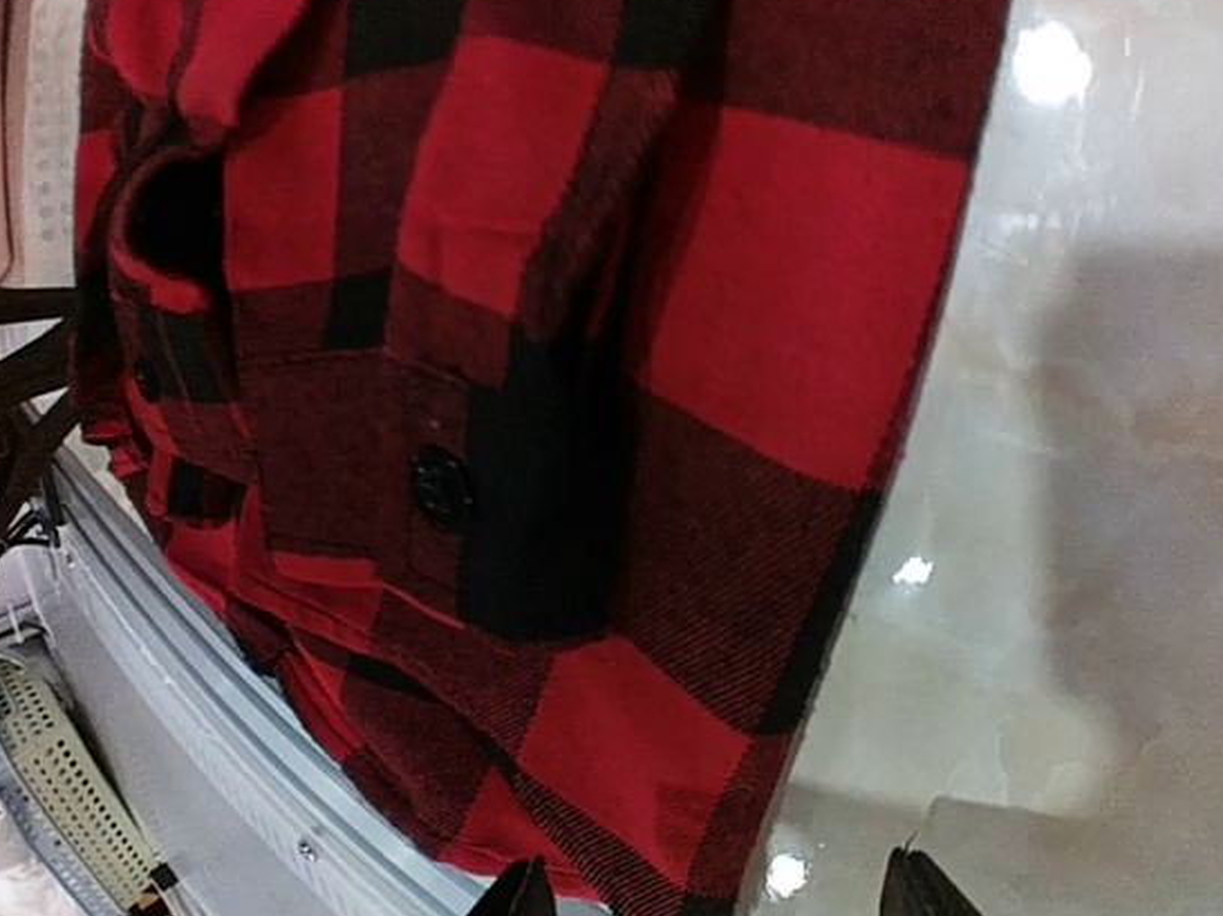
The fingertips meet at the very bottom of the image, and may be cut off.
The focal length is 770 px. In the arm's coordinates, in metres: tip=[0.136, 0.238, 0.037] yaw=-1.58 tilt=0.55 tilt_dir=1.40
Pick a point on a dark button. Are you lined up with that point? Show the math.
Dark button: at (444, 493)
Going straight down, the gripper lands at: (808, 777)
Error right in the picture ~ -0.050 m
Error up in the picture ~ 0.047 m
Picture right, in the arm's axes = (cos(yaw), sin(yaw)) = (cos(-1.58), sin(-1.58)) = (-0.009, -1.000)
Picture up, in the arm's axes = (-sin(yaw), cos(yaw)) = (1.000, -0.009)
Move = error right * picture right + error up * picture up = -0.050 * (-0.009, -1.000) + 0.047 * (1.000, -0.009) = (0.047, 0.050) m
New position = tip + move = (0.136, 0.238) + (0.047, 0.050) = (0.183, 0.288) m
Distance to move = sqrt(0.047**2 + 0.050**2) = 0.069 m
Lined up (within 0.02 m)? 0.069 >= 0.02, so no
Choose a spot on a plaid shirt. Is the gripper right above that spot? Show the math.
Plaid shirt: at (509, 290)
Going straight down, the gripper lands at: (808, 777)
Error right in the picture ~ -0.034 m
Error up in the picture ~ 0.076 m
Picture right, in the arm's axes = (cos(yaw), sin(yaw)) = (cos(-1.58), sin(-1.58)) = (-0.009, -1.000)
Picture up, in the arm's axes = (-sin(yaw), cos(yaw)) = (1.000, -0.009)
Move = error right * picture right + error up * picture up = -0.034 * (-0.009, -1.000) + 0.076 * (1.000, -0.009) = (0.076, 0.033) m
New position = tip + move = (0.136, 0.238) + (0.076, 0.033) = (0.212, 0.271) m
Distance to move = sqrt(0.076**2 + 0.033**2) = 0.083 m
Lined up (within 0.02 m)? 0.083 >= 0.02, so no
